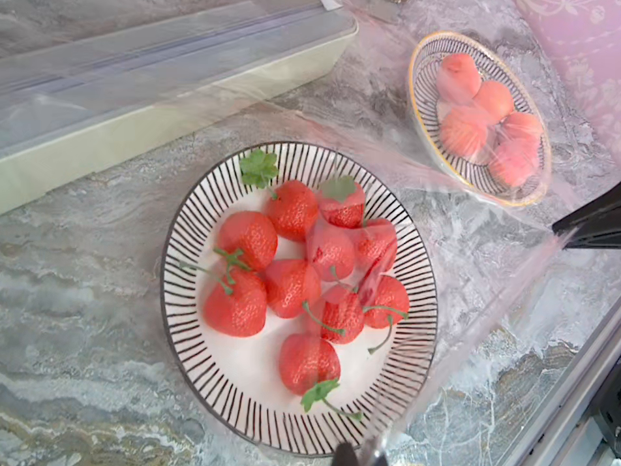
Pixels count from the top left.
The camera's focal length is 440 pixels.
Question: Tell me if the plate at (227,367) would slide into a 50 cm opening without touching the sides.
Answer: Yes.

Question: How much distance separates the camera from the plate at (227,367) (centimetres)?
Answer: Roughly 27.2 cm.

